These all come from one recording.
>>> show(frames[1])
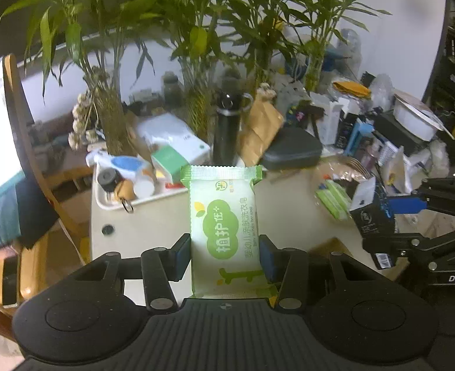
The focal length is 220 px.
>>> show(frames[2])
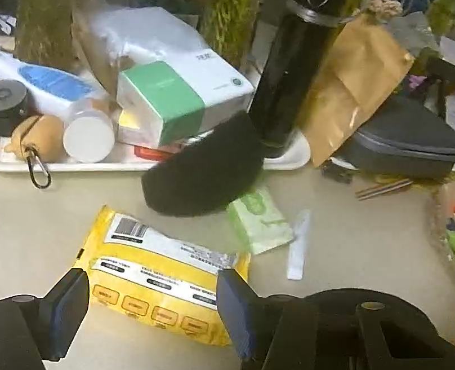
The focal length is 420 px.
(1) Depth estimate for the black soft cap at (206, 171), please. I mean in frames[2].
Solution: The z-distance from the camera to the black soft cap at (206, 171) is 0.398 m.
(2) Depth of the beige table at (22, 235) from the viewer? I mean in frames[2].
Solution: The beige table at (22, 235) has a depth from the camera of 0.354 m.
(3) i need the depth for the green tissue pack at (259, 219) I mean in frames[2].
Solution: The distance from the camera to the green tissue pack at (259, 219) is 0.429 m.
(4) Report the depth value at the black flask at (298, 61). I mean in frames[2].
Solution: The black flask at (298, 61) appears at a camera distance of 0.460 m.
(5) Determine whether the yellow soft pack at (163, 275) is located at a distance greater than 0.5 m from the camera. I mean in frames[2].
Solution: no
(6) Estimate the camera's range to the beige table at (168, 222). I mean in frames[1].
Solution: The beige table at (168, 222) appears at a camera distance of 0.498 m.
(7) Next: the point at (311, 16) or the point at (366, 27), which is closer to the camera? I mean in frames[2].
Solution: Out of the point at (311, 16) and the point at (366, 27), closest to the camera is the point at (311, 16).
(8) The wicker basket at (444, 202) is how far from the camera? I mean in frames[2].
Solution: Seen from the camera, the wicker basket at (444, 202) lies at a depth of 0.564 m.
